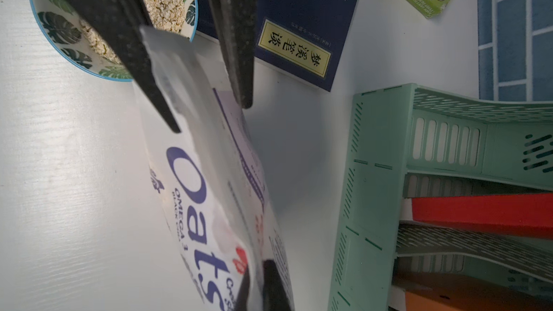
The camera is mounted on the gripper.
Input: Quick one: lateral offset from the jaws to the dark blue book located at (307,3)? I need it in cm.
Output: right: 6.3 cm
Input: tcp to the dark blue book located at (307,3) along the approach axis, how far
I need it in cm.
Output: roughly 27.5 cm
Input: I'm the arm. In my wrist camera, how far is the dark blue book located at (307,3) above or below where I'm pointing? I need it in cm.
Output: up: 9.1 cm
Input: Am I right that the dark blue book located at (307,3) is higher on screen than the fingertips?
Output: yes
